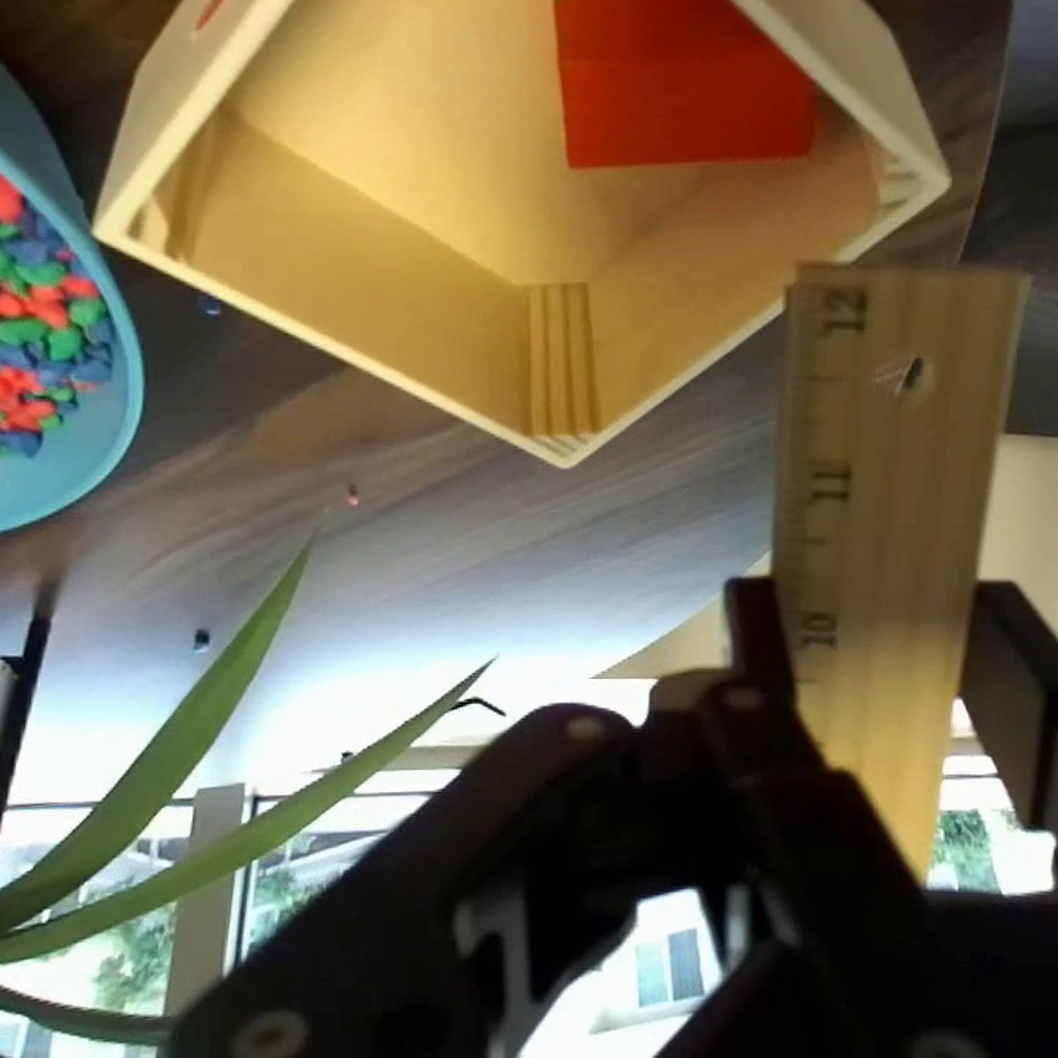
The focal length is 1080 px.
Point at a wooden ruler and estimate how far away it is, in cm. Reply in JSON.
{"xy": [902, 335], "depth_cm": 14.3}
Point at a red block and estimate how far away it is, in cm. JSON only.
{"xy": [686, 90], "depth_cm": 25.1}
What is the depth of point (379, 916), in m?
0.090
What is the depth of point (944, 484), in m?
0.151
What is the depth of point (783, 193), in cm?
27.8
